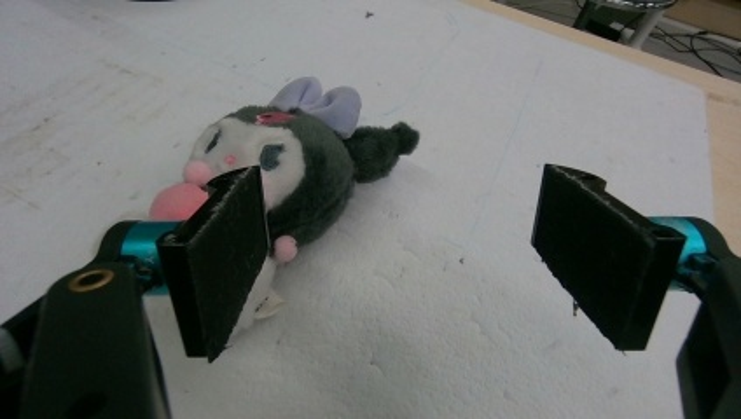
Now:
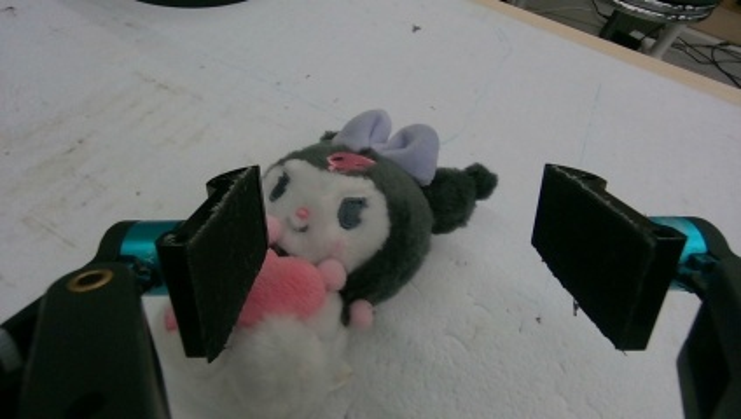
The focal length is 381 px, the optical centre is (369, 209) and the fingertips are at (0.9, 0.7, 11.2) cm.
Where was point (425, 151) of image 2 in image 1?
[345, 107]
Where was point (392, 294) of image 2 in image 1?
[318, 234]
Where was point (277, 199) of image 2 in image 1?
[209, 151]
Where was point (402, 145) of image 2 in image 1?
[326, 104]
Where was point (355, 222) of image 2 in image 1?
[274, 164]
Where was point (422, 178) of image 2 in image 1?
[341, 132]
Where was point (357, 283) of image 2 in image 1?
[278, 217]
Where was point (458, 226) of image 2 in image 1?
[381, 175]
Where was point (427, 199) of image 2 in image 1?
[347, 150]
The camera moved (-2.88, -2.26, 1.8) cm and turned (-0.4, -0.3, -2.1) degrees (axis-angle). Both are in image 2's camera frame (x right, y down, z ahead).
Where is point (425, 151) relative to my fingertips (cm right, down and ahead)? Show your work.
Same point in image 1: (345, 107)
Lens distortion: small
With the camera's turn undone = (345, 107) rotated by (0.4, 0.3, 2.1) degrees = (351, 103)
Parallax in x = 351 - 425 = -74 px
Pixels from centre = 351 - 369 = -18 px
Depth = (focal length · move right - pixels from centre · move ahead) / parallax = (381 · (-2.88) - (-18) · 1.8) / (-74) = (-1097.28 - (-32.4)) / (-74) = -1064.88 / (-74) = 14.4 cm
Right of the camera = (x - centre x) · depth / focal length = (425 - 369) · 14.4 / 381 = 2.1 cm
Down from the camera = (y - centre y) · depth / focal length = (151 - 209) · 14.4 / 381 = -2.2 cm
From the fingertips = (right, down, depth) - fingertips = (2.1, -2.2, 14.4) - (0.9, 0.7, 11.2) = (1.2, -2.9, 3.2) cm
Between the fingers? no
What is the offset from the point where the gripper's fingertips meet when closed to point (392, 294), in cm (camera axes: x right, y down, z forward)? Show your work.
Same point in image 1: (318, 234)
Lens distortion: small
With the camera's turn undone = (318, 234) rotated by (0.4, 0.3, 2.1) degrees = (319, 229)
Parallax in x = 319 - 392 = -73 px
Pixels from centre = 319 - 369 = -50 px
Depth = (focal length · move right - pixels from centre · move ahead) / parallax = (381 · (-2.88) - (-50) · 1.8) / (-73) = (-1097.28 - (-90)) / (-73) = -1007.28 / (-73) = 13.8 cm
Right of the camera = (x - centre x) · depth / focal length = (392 - 369) · 13.8 / 381 = 0.8 cm
Down from the camera = (y - centre y) · depth / focal length = (294 - 209) · 13.8 / 381 = 3.1 cm
From the fingertips = (right, down, depth) - fingertips = (0.8, 3.1, 13.8) - (0.9, 0.7, 11.2) = (-0.1, 2.4, 2.6) cm
Between the fingers? no
